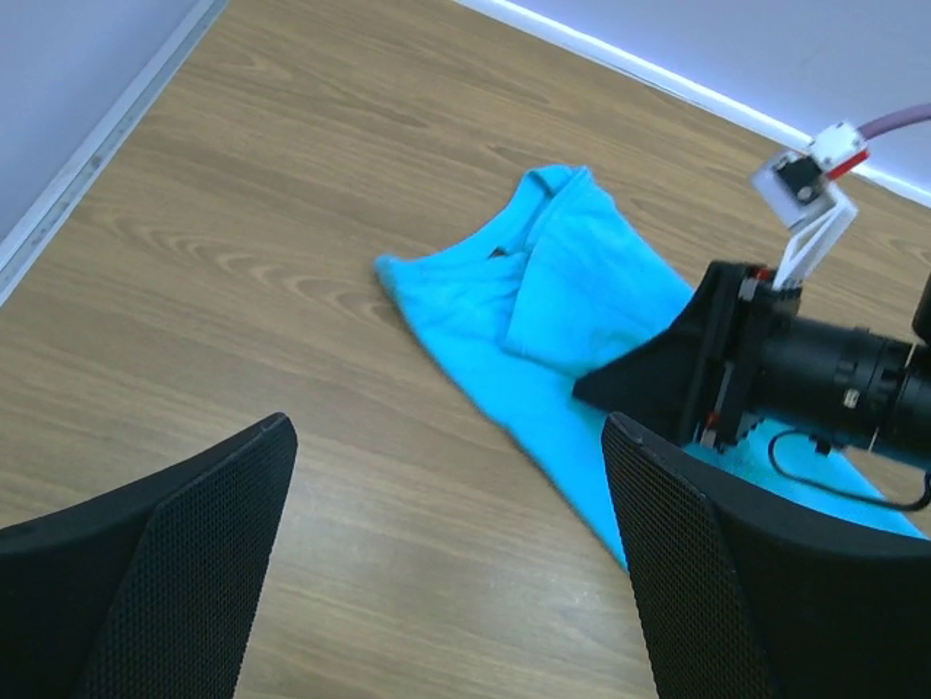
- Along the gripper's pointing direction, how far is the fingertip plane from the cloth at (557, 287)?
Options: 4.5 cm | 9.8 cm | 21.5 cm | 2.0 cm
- 21.5 cm
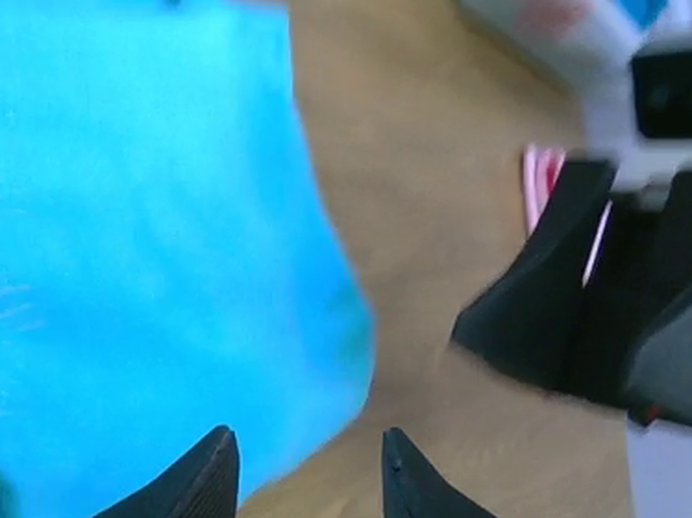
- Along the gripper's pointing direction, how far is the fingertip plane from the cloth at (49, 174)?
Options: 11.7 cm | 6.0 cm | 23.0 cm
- 11.7 cm
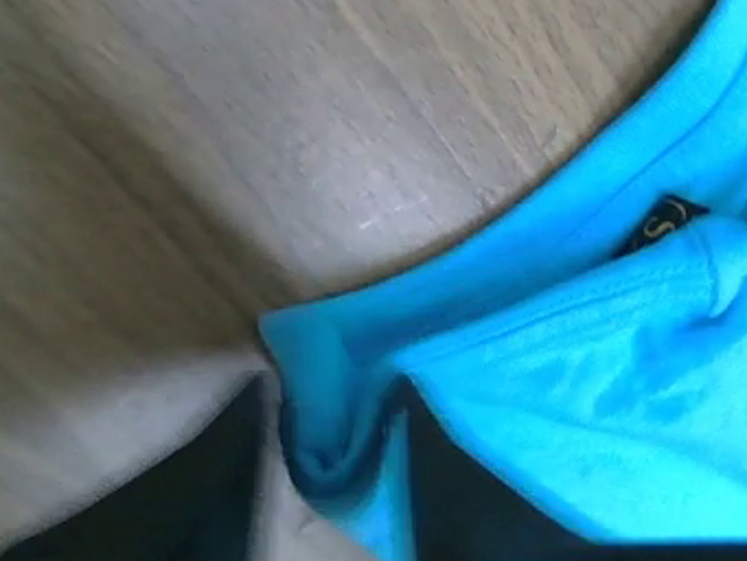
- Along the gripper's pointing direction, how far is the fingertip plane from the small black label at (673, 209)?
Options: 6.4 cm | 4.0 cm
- 4.0 cm
